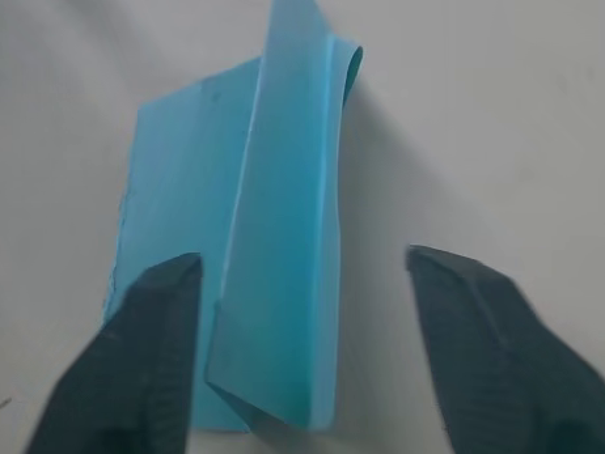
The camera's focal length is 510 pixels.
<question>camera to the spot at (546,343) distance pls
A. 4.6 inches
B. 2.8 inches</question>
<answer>B</answer>
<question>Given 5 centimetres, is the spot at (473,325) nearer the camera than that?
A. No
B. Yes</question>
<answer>A</answer>
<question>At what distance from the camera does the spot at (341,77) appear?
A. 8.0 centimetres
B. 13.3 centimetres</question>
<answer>B</answer>
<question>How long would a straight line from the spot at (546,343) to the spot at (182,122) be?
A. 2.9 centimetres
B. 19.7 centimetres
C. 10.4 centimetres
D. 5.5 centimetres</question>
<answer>C</answer>
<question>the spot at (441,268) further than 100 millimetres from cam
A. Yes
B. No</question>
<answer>B</answer>
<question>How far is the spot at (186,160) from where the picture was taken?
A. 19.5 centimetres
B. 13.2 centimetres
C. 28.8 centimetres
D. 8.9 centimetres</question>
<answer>B</answer>
